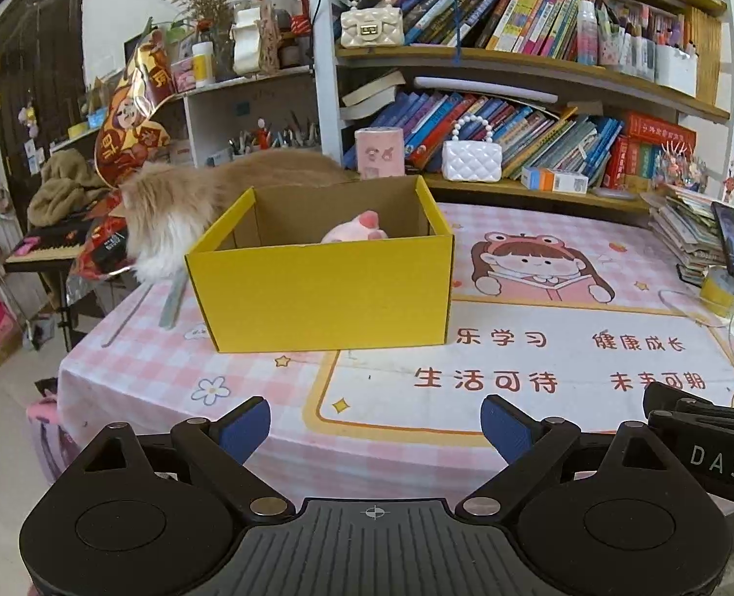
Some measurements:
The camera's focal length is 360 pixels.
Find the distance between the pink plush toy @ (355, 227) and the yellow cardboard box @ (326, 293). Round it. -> The yellow cardboard box @ (326, 293) lies at a distance from the pink plush toy @ (355, 227) of about 12 cm.
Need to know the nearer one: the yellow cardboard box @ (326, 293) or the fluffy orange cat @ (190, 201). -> Of the two, the yellow cardboard box @ (326, 293) and the fluffy orange cat @ (190, 201), the one nearest the camera is the yellow cardboard box.
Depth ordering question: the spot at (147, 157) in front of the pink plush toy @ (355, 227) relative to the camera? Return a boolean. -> False
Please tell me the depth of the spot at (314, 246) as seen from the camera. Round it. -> Looking through the camera, the spot at (314, 246) is about 29 cm away.
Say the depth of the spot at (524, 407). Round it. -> In camera coordinates, the spot at (524, 407) has a depth of 28 cm.
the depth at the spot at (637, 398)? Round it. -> Along the camera's viewing axis, the spot at (637, 398) is 27 cm out.
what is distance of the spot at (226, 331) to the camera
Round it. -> The camera is separated from the spot at (226, 331) by 34 cm.
